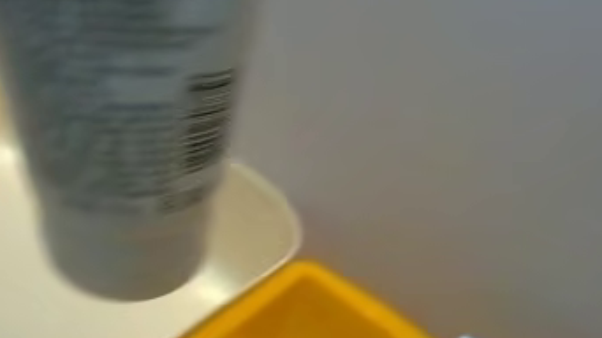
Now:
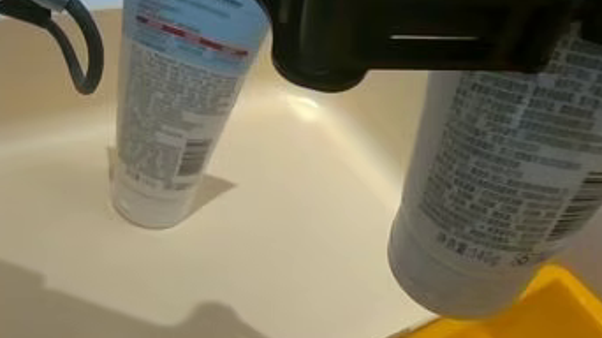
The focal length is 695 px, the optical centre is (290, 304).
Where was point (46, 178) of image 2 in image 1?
out of view
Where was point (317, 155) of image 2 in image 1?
hidden
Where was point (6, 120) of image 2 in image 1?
out of view
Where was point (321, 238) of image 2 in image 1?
[63, 289]
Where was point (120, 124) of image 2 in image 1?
out of view
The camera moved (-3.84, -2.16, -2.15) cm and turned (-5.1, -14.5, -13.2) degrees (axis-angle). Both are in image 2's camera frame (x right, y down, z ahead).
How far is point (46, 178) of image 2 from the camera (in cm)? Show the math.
In image 1: out of view, so can't triangulate
Depth ≈ 40.5 cm
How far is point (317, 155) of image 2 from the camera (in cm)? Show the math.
In image 1: hidden, so can't triangulate
Depth ≈ 49.0 cm
